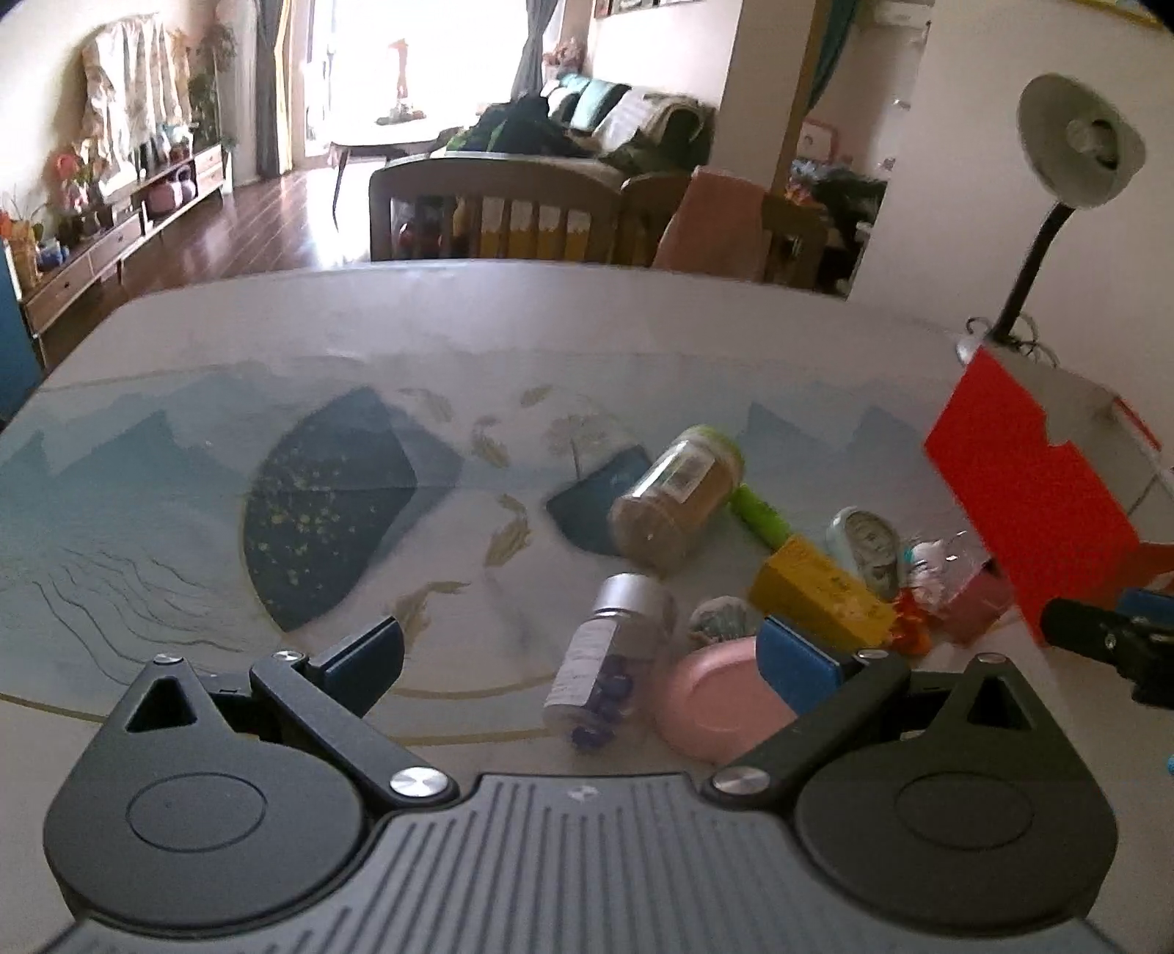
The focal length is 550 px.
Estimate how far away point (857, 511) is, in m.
0.304
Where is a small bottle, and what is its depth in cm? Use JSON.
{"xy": [609, 657], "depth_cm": 19.8}
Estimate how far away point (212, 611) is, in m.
0.217
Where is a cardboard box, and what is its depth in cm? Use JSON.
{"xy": [1045, 472], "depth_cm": 26.6}
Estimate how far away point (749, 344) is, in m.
0.469
